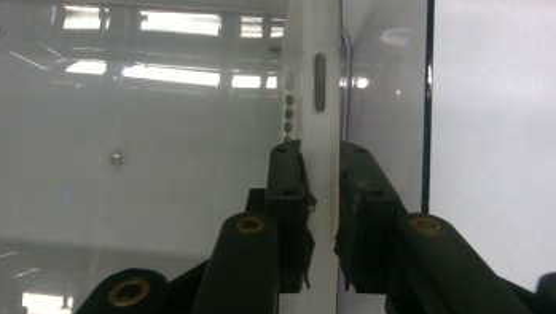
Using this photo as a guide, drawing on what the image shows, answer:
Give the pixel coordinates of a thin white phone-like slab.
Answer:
(313,58)

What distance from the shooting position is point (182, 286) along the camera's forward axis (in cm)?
6.5

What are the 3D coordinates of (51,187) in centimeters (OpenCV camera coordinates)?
(-11.3, 1.5, 17.5)

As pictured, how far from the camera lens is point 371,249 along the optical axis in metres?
0.08

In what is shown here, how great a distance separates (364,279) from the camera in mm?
79

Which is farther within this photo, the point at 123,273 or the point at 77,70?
the point at 77,70

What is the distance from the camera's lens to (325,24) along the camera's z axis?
0.08 meters

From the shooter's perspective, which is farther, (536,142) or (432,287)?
(536,142)

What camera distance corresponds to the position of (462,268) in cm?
5.9

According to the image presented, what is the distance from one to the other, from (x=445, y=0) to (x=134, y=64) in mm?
165

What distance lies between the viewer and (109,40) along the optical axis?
0.18 m

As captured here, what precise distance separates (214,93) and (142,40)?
4.7cm

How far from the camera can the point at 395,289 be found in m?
0.07

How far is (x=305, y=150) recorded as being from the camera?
87mm

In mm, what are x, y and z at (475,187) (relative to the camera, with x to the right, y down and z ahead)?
(98, 15, 170)

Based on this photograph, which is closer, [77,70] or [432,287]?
[432,287]

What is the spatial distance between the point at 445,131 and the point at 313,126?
11.6 centimetres

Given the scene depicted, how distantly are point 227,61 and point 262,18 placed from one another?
0.096 feet
